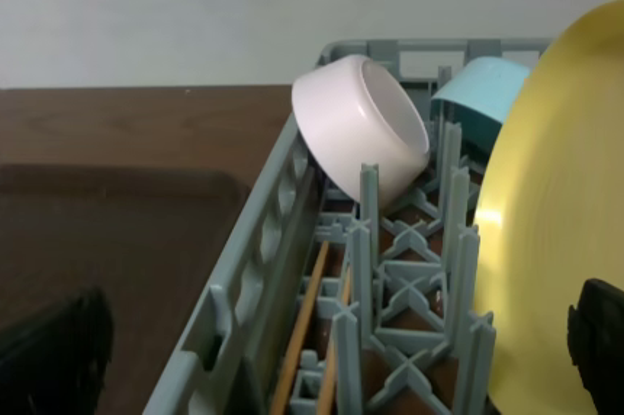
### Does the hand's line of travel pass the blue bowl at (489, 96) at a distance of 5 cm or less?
nope

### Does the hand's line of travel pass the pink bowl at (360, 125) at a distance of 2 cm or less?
nope

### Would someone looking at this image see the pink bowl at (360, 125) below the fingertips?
nope

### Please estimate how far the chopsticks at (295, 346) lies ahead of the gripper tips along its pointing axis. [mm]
121 mm

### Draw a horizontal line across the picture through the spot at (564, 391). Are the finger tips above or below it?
above

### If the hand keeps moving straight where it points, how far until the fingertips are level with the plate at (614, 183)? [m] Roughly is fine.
0.12 m

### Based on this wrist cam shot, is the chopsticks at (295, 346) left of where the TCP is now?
yep

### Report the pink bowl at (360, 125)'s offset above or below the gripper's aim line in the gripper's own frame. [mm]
40 mm down

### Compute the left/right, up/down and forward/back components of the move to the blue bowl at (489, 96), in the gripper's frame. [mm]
102 mm right, 26 mm down, 230 mm forward

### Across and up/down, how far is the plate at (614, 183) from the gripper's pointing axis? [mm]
126 mm right, 30 mm down

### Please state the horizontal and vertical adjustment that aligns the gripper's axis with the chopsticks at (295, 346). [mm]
22 mm left, 136 mm down

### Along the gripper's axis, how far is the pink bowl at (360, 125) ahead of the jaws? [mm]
214 mm

